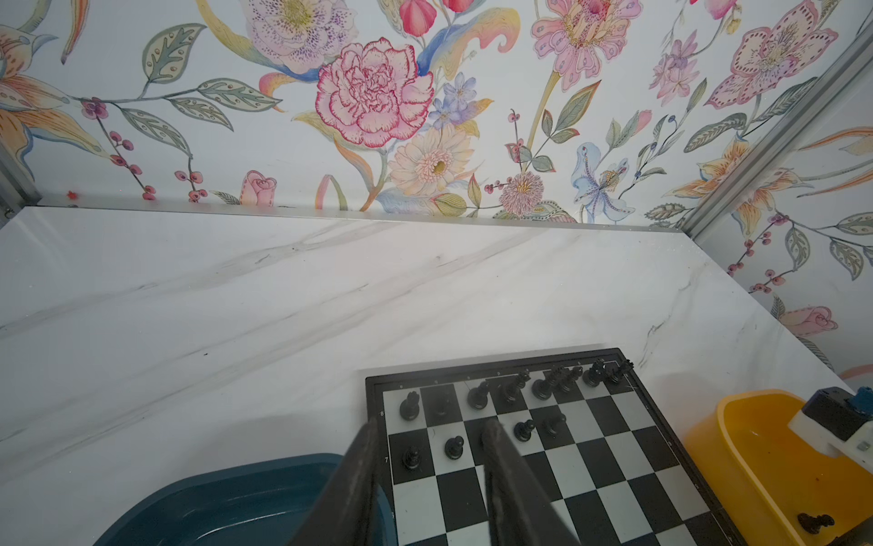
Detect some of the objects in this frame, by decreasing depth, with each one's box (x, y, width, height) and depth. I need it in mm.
black chess piece: [607, 362, 26, 22]; 356 mm
black chess piece: [582, 359, 24, 28]; 343 mm
yellow plastic bin: [684, 389, 189, 157]; 336 mm
black chess piece: [532, 370, 30, 30]; 320 mm
black chess piece: [501, 371, 29, 33]; 311 mm
black chess piece: [543, 414, 23, 23]; 299 mm
black chess piece: [467, 381, 21, 29]; 297 mm
black and white chessboard: [366, 349, 379, 197]; 293 mm
black chess piece: [434, 394, 17, 23]; 293 mm
black chess piece: [513, 420, 22, 22]; 286 mm
black chess piece: [399, 391, 21, 30]; 278 mm
black chess piece: [444, 435, 21, 25]; 262 mm
black chess piece: [401, 446, 20, 25]; 250 mm
dark blue plastic bin: [95, 454, 302, 92]; 225 mm

